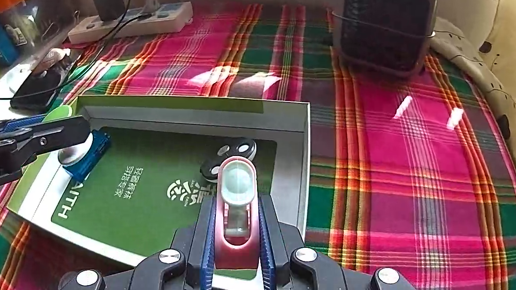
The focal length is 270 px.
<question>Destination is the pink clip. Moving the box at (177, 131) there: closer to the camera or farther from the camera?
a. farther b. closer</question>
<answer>b. closer</answer>
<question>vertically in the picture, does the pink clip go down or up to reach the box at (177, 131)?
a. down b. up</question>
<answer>b. up</answer>
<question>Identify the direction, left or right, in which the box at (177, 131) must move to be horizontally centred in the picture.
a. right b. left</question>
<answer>a. right</answer>
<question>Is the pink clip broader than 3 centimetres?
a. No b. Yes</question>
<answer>a. No</answer>
